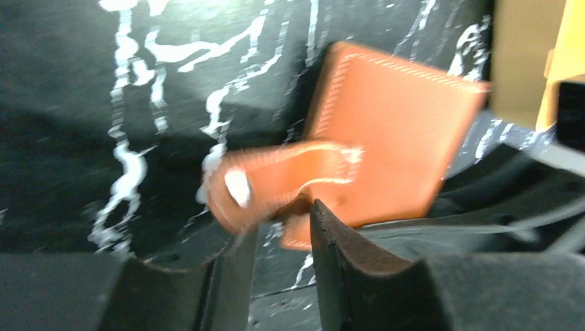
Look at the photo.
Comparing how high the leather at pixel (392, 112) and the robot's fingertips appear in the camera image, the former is higher.
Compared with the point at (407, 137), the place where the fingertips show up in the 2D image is lower.
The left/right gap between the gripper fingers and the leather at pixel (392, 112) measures 4.9 cm to the right.
